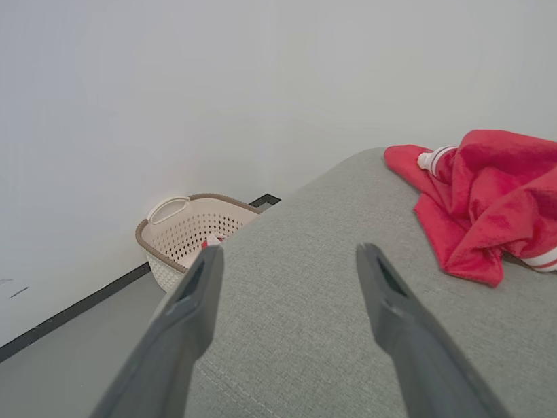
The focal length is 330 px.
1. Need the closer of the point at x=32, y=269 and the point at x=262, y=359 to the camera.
the point at x=262, y=359
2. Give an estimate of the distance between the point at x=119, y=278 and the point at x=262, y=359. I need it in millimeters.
767 mm
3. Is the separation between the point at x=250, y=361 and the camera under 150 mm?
no
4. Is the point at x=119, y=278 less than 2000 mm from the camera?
yes
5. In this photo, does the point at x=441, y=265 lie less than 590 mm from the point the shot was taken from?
yes
